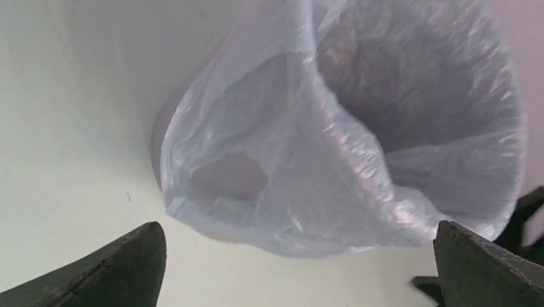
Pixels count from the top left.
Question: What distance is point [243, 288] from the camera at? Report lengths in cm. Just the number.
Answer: 49.2

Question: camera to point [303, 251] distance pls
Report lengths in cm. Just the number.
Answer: 32.7

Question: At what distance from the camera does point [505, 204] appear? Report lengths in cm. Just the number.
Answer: 32.5

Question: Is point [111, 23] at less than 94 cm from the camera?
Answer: yes

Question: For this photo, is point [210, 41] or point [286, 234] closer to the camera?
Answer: point [286, 234]

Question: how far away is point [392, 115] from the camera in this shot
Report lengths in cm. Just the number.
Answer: 44.3

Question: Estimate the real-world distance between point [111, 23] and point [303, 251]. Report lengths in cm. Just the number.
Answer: 31.6

